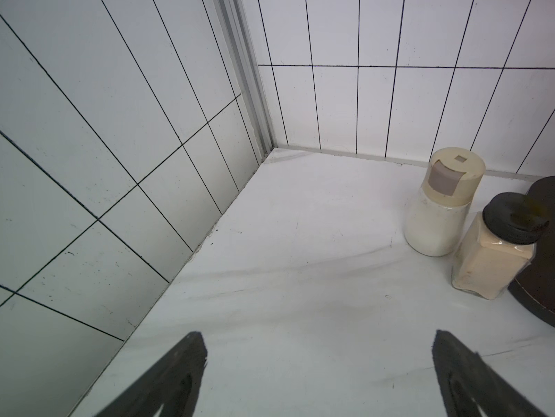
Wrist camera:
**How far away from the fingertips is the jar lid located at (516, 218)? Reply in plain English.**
From the end effector fingertips to the jar lid located at (516, 218) it is 18.7 centimetres.

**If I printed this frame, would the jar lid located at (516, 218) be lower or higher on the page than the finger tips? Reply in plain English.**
The jar lid located at (516, 218) is higher in the frame.

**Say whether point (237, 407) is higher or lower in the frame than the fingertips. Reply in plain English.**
Point (237, 407) is lower in the frame.

